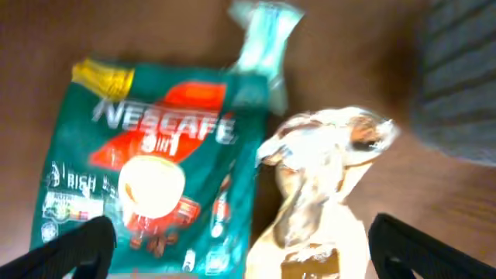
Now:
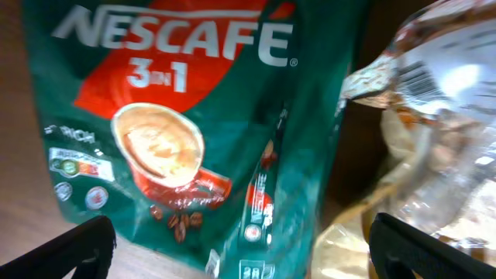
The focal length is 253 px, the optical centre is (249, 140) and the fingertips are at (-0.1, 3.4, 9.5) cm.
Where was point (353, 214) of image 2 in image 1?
[268, 231]
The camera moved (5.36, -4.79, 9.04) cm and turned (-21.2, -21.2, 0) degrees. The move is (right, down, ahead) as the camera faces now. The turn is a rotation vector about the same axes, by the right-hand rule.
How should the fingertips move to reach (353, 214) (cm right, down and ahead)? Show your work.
Match in image 1: (268, 231)
Lens distortion: small
Corrected for the turn = (268, 231) rotated by (21.2, 21.2, 0) degrees = (366, 137)
Disparity in y = 137 - 214 = -77 px
Pixels from centre = 137 - 140 = -3 px
Depth = (focal length * move down - pixels from centre * move ahead) / disparity = (253 * (-4.79) - (-3) * 9.04) / (-77) = (-1211.87 - (-27.12)) / (-77) = -1184.75 / (-77) = 15.4 cm
Right of the camera = (x - centre x) * depth / focal length = (353 - 249) * 15.4 / 253 = 6.3 cm
Down from the camera = (y - centre y) * depth / focal length = (214 - 140) * 15.4 / 253 = 4.5 cm
From the fingertips = (right, down, depth) - fingertips = (6.3, 4.5, 15.4) - (-0.1, 3.4, 9.5) = (6.4, 1.1, 5.9) cm
If I closed now, would that point be between the fingertips? no
